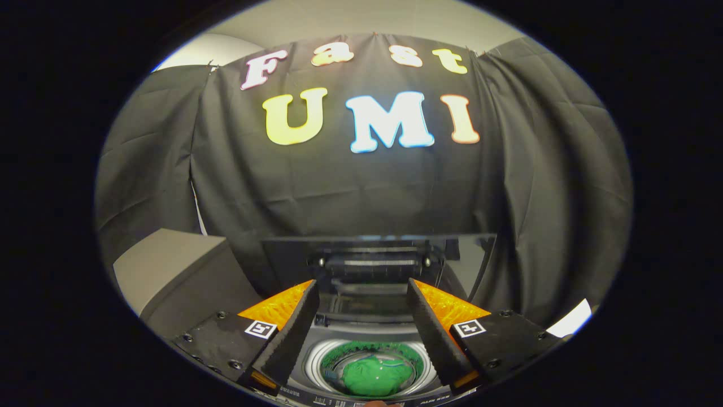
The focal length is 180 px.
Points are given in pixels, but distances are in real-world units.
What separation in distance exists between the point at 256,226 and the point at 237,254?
0.249 meters

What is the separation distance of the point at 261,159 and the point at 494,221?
1.186 metres

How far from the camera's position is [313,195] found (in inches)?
31.17

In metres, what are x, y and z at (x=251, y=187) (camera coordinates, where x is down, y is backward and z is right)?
(-0.135, -0.776, -0.562)

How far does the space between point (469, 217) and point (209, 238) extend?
3.221 feet

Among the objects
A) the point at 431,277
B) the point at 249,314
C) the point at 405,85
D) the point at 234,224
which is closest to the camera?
the point at 249,314

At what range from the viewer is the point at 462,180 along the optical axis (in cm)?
75.8

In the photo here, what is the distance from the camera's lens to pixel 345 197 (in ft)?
2.582

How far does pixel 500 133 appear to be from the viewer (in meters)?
0.635

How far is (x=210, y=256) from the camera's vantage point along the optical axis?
0.726ft

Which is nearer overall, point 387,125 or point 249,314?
point 249,314

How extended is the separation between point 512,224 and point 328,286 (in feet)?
2.536

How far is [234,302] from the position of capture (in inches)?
9.92

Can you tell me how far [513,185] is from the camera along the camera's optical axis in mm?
605

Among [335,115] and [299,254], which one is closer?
[299,254]

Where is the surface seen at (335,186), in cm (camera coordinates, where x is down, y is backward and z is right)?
(-12.1, -78.1, -13.1)

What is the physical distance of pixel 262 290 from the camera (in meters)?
0.922
